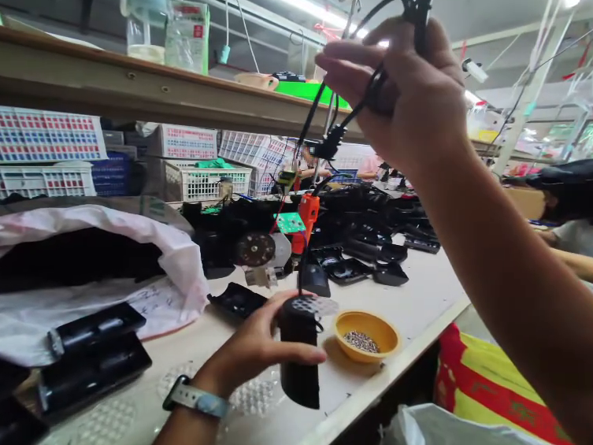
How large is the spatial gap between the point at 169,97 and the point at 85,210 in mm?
258

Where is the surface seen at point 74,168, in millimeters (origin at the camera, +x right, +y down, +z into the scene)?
(-1341, -429, 1342)

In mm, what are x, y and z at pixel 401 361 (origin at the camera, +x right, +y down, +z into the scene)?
(164, 290, 455)

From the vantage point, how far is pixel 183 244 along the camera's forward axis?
446 millimetres

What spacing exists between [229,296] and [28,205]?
522 mm

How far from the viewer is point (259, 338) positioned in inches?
10.31

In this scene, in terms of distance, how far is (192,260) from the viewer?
468 millimetres

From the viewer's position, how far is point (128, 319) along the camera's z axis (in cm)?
45.4

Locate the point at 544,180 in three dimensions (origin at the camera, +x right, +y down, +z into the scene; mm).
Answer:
(857, -198, 933)

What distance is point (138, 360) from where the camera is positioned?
1.236ft

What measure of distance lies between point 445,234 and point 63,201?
2.609 feet

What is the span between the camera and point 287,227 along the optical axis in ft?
0.92

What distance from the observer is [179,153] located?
237.1cm

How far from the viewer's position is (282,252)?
0.26m

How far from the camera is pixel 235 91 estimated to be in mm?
333
